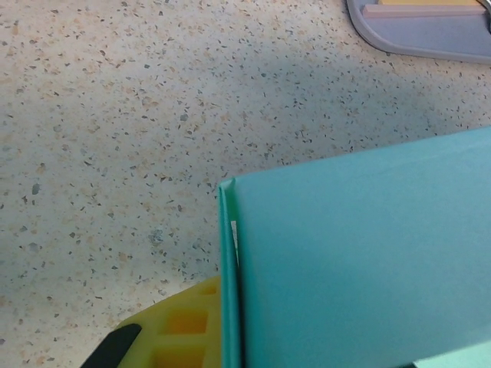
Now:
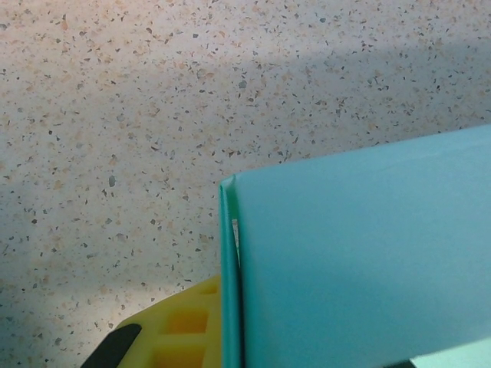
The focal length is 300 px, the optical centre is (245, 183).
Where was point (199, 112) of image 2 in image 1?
[139, 136]
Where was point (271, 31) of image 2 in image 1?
[218, 75]
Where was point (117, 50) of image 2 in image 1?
[67, 64]
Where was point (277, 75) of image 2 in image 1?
[216, 114]
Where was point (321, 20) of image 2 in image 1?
[262, 75]
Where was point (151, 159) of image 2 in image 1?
[82, 172]
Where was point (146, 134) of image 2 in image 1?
[82, 148]
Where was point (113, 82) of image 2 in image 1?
[56, 93]
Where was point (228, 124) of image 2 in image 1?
[164, 151]
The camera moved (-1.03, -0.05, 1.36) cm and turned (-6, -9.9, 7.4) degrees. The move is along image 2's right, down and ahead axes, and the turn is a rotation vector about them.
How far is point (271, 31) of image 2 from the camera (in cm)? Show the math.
In image 1: (218, 75)
Lens distortion: small
Without the rotation = (218, 75) rotated by (6, 9.9, -7.4) degrees = (253, 40)
Disparity in x = 253 - 271 = -18 px
Pixels from centre = 253 - 245 = 8 px
Depth = (focal length × move right - pixels from centre × move ahead) / disparity = (300 × (-1.03) - 8 × 1.36) / (-18) = (-309 - 10.88) / (-18) = -319.88 / (-18) = 17.8 cm
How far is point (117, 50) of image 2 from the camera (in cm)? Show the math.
In image 1: (67, 64)
Lens distortion: small
Without the rotation = (67, 64) rotated by (6, 9.9, -7.4) degrees = (111, 58)
Disparity in y = 58 - 50 = 8 px, too small to triangulate
Estimated depth ≈ 16.2 cm
